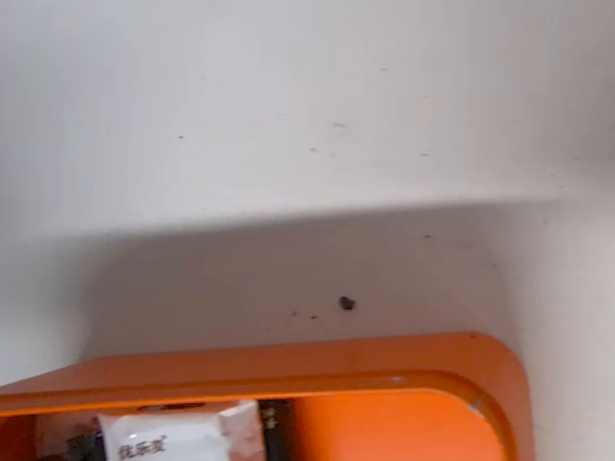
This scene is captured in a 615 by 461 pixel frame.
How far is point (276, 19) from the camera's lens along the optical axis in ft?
0.701

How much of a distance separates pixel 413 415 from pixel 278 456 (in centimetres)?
4.7

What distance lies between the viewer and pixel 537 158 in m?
0.174

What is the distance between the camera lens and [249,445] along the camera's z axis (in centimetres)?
19.2

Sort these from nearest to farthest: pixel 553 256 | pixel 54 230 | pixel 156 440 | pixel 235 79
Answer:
pixel 553 256 → pixel 156 440 → pixel 235 79 → pixel 54 230

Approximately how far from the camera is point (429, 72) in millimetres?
190

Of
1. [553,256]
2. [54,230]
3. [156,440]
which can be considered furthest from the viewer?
[54,230]

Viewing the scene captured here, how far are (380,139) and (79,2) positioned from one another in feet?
0.416

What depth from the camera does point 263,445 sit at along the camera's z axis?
20.0 centimetres

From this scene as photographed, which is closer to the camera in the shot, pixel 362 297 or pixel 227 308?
pixel 362 297

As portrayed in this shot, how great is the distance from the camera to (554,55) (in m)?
0.171

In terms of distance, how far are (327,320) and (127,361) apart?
0.071m

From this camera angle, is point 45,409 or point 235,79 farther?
point 235,79

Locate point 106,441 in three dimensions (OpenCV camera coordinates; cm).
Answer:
(-5.9, 6.2, 20.3)

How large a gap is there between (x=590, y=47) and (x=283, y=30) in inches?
4.33

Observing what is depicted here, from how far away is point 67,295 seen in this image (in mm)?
250

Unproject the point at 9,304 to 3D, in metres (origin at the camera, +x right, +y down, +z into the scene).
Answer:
(-0.107, 0.027, 0.261)

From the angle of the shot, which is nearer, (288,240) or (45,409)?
(45,409)

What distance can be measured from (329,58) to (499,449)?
138 mm

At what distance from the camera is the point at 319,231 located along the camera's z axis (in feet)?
0.681

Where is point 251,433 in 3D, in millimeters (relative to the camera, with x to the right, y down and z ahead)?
(-16, 62, 193)

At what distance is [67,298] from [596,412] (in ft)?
0.665

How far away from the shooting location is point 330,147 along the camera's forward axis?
0.206 m
